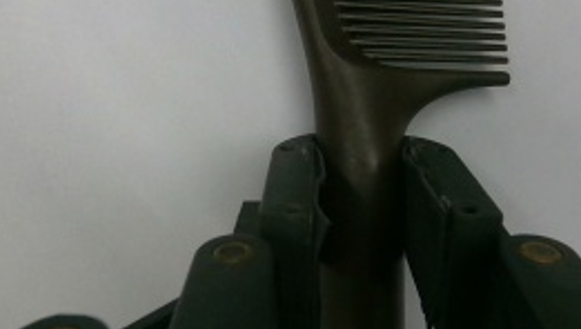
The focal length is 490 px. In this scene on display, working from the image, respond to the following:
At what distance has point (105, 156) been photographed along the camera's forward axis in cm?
10.6

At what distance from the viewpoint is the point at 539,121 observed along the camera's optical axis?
113 millimetres

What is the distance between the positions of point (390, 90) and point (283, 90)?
32 mm

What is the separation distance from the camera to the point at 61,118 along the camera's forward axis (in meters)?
0.10

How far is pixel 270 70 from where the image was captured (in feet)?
0.35

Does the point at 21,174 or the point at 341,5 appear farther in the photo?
the point at 21,174

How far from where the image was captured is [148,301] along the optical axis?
4.27 inches

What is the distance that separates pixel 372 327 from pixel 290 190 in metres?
0.03

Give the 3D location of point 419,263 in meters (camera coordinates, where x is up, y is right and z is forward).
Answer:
(-0.016, 0.021, 0.079)

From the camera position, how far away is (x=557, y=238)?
0.12 meters

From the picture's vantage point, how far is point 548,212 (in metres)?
0.11

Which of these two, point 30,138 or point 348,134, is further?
point 30,138

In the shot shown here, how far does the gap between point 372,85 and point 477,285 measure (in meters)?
0.04

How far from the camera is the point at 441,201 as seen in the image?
70 mm

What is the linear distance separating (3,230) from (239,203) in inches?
1.94

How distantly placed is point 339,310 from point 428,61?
0.153ft

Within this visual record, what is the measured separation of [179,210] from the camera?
0.11m

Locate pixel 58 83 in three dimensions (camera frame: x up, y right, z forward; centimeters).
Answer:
(1.7, -4.9, 10.4)

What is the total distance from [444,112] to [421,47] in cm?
2.9

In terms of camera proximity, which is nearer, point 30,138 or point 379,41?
point 379,41

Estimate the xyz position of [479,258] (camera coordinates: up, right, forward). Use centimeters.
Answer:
(-1.4, 2.7, 6.9)
